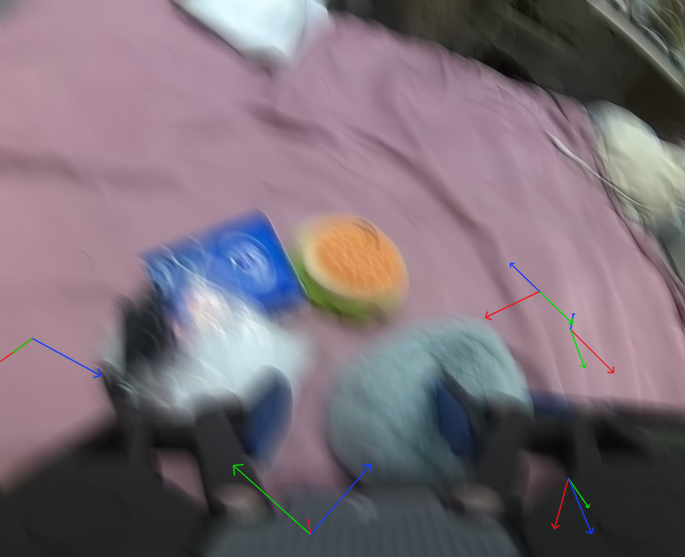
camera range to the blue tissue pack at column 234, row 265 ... 8.0in
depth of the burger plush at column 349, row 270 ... 8.6in
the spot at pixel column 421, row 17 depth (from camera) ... 30.0in
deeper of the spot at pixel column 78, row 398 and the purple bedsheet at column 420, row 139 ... The purple bedsheet at column 420, row 139
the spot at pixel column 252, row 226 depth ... 8.7in
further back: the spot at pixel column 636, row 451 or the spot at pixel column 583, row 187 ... The spot at pixel column 583, row 187
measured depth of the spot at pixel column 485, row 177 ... 14.2in
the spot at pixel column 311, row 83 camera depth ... 14.1in
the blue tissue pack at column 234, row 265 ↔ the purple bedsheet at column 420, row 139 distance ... 8.8in
